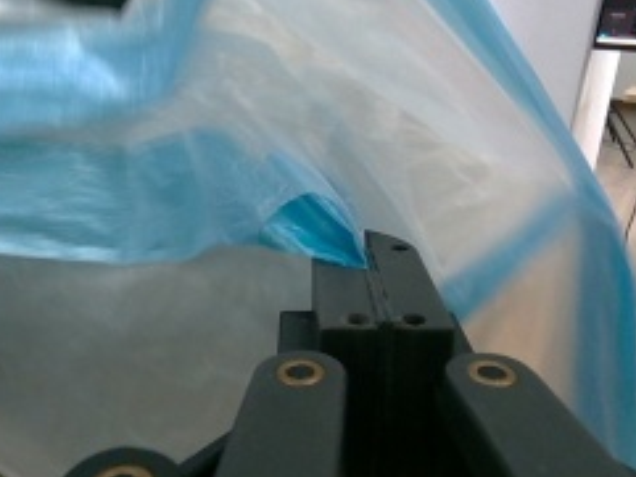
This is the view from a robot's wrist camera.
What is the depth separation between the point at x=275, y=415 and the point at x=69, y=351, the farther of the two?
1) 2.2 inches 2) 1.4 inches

1

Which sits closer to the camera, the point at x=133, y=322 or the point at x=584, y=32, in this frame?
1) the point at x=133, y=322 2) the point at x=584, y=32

1

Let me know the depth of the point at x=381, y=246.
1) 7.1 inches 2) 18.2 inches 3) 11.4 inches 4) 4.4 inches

4

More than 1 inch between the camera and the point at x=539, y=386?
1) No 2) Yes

2

